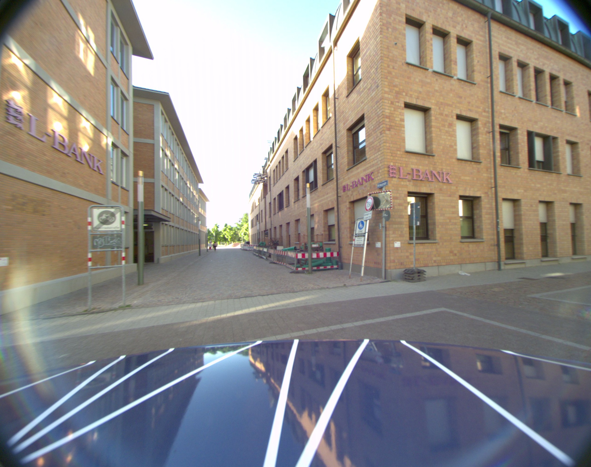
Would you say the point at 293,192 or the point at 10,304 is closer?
the point at 10,304

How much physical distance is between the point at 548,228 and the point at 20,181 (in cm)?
2274

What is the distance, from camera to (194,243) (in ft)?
110

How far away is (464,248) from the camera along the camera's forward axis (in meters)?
9.35

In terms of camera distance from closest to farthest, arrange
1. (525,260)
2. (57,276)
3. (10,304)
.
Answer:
(10,304) → (57,276) → (525,260)

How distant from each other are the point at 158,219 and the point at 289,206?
431 inches

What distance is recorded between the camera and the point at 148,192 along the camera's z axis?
16.7 m

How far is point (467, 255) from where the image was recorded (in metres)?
9.37

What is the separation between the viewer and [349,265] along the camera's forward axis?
10.5 metres

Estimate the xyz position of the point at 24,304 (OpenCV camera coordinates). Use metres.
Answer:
(-7.11, 1.80, 5.41)

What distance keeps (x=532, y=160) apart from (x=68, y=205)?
70.6 feet

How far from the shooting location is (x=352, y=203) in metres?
10.5

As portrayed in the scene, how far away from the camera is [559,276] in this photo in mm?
8939

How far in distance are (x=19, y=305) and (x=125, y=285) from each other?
3473 millimetres

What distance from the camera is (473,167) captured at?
31.5ft

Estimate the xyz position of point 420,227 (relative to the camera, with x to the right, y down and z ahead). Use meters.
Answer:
(4.57, -0.31, 7.66)

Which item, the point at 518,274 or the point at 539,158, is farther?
the point at 539,158

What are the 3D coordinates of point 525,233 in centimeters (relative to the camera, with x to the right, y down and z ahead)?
(1185, -14, 1077)

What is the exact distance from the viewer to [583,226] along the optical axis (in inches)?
496

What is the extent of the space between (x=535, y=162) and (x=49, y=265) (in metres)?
21.7

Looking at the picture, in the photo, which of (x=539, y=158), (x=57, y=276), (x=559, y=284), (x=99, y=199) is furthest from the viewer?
(x=539, y=158)

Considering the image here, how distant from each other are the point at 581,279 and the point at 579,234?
8039 millimetres
